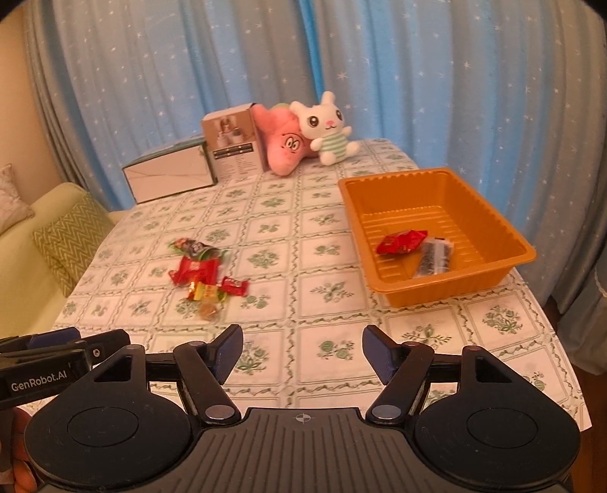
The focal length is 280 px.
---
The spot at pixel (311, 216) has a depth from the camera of 51.2 centimeters.
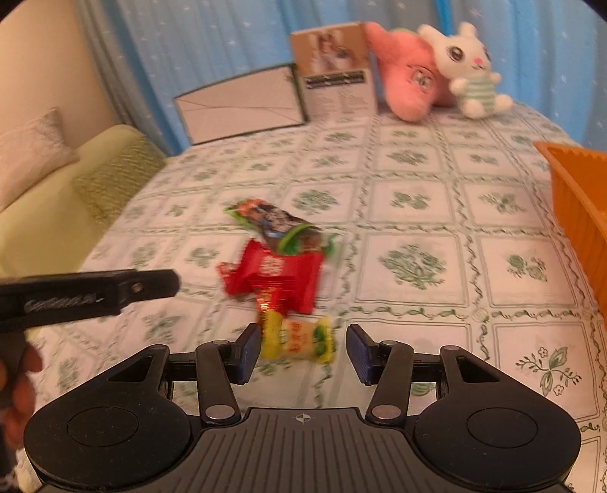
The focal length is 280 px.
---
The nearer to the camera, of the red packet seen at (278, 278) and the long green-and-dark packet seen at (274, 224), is the red packet.
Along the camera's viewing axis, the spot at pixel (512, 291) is 16.5 centimeters out.
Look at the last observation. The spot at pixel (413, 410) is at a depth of 13.0 centimeters.
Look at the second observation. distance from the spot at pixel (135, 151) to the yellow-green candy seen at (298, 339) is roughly 124.5 centimeters
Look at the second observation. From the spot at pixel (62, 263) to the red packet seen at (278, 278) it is 118.8 centimeters.
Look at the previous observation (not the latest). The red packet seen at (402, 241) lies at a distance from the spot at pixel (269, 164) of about 49.7 centimeters.
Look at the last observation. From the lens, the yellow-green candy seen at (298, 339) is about 17.0 centimeters away.
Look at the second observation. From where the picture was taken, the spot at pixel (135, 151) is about 102.6 centimeters away.
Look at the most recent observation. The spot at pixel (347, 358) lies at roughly 17.0 centimeters from the camera.
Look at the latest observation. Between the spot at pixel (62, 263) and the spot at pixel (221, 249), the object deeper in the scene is the spot at pixel (62, 263).
